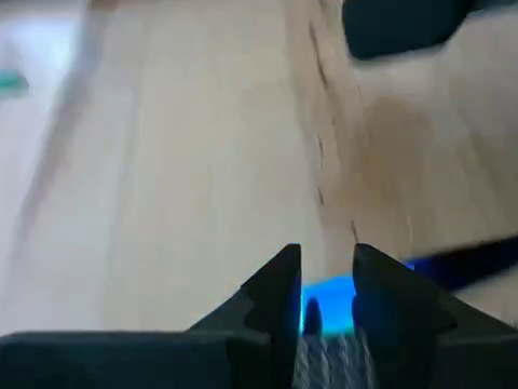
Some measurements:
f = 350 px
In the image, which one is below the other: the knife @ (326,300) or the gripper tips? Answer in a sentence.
In the image, the knife @ (326,300) is below the gripper tips.
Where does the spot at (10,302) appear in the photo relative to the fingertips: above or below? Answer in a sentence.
The spot at (10,302) appears below the fingertips in the photo.
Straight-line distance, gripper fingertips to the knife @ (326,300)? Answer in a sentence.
Distance from the claw tips to the knife @ (326,300) is estimated at 3.0 centimeters.
